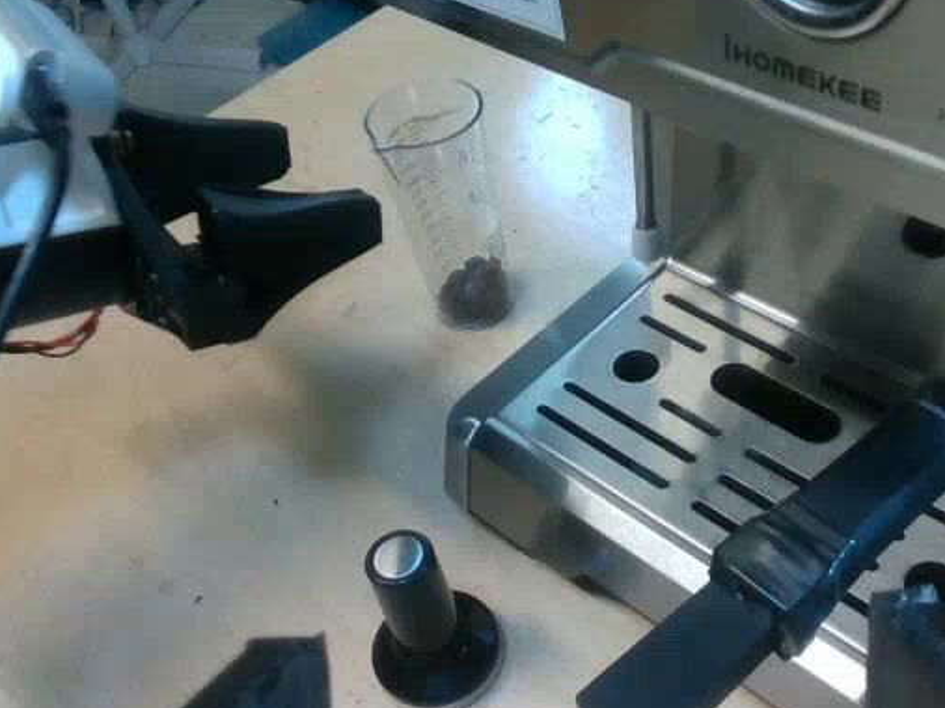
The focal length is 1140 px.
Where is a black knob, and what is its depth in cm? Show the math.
Position in the image: (438, 639)
Opposite edges: (373, 666), (457, 593)
Span in pixels = sqrt((457 - 373)^2 + (666 - 593)^2) = 111 px
Physical span: about 4.3 cm
Distance from the camera = focal length * physical span / span in pixels = 1140 * 4.3 / 111 = 44.2 cm
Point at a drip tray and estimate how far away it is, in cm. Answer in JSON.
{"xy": [670, 407], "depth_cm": 44.2}
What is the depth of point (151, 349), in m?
0.586
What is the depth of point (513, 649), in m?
0.445
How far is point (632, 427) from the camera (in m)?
0.438
